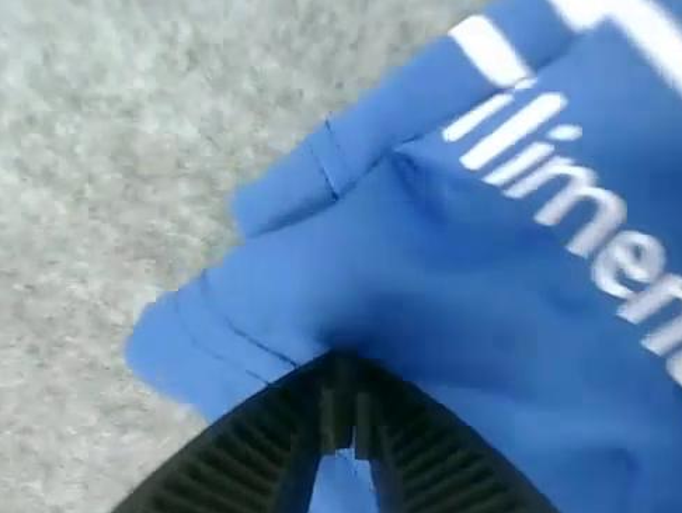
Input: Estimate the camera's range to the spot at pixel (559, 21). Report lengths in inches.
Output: 4.6
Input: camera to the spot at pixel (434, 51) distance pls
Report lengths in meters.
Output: 0.121
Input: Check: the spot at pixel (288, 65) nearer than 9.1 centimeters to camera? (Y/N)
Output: N
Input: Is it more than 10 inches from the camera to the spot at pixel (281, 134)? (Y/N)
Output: N
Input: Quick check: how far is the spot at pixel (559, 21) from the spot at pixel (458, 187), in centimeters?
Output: 3.6
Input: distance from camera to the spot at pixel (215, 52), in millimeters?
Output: 128
